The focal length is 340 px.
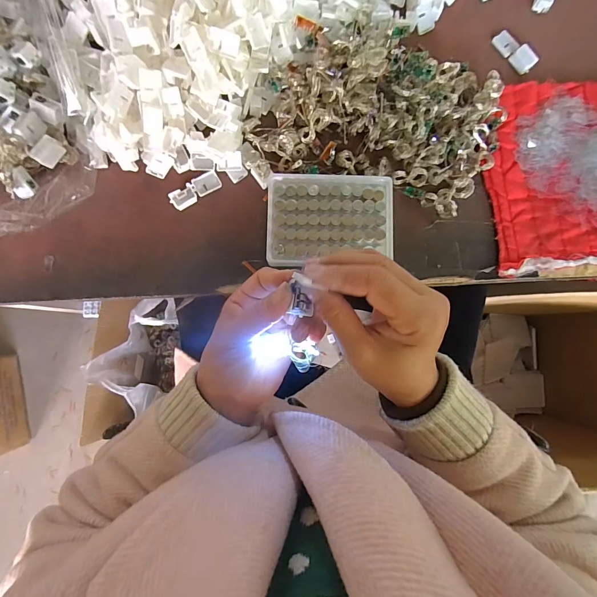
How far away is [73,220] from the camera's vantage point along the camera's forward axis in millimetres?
367

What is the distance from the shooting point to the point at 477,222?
1.260 ft

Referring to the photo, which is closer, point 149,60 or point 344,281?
point 344,281

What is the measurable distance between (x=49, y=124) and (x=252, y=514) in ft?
1.32

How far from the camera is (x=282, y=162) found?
370 millimetres

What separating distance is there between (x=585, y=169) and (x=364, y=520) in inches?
17.31

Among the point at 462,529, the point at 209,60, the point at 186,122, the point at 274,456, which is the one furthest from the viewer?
the point at 186,122

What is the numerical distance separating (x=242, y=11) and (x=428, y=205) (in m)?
0.26

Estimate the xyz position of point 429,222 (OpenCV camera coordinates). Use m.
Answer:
(0.146, -0.084, 0.380)

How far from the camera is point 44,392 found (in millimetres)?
1027

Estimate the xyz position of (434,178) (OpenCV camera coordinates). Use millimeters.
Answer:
(150, -133, 376)

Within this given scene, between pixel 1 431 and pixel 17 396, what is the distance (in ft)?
0.33

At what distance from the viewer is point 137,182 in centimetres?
36.7

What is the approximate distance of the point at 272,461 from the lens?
255 mm

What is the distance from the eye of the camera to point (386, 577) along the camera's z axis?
158 mm

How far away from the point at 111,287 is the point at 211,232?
0.402 ft

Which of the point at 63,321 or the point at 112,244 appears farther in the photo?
the point at 63,321

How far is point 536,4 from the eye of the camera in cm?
40.6

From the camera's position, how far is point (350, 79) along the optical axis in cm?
33.9

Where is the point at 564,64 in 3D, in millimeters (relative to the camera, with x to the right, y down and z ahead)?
(314, -276, 402)

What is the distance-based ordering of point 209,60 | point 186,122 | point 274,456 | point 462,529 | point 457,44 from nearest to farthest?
1. point 462,529
2. point 274,456
3. point 209,60
4. point 186,122
5. point 457,44

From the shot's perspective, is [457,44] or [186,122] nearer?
[186,122]

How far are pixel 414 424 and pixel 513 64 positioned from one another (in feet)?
1.42
